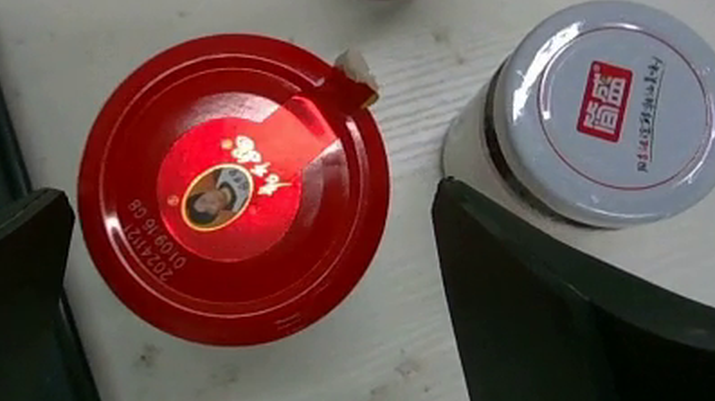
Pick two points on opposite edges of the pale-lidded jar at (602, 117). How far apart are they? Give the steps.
Actual size ~ 6.3 cm
Edges: (555, 218), (653, 9)
Size in pixels = sqrt((653 - 555)**2 + (218 - 9)**2) = 231 px
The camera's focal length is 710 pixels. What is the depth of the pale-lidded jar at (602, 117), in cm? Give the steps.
Depth = focal length * actual size / size in pixels = 710 * 6.3 / 231 = 19.4 cm
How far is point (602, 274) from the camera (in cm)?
9.3
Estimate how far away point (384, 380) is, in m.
0.263
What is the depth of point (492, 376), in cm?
11.0
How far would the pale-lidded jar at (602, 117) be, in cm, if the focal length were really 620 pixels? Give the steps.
Depth = focal length * actual size / size in pixels = 620 * 6.3 / 231 = 16.9 cm
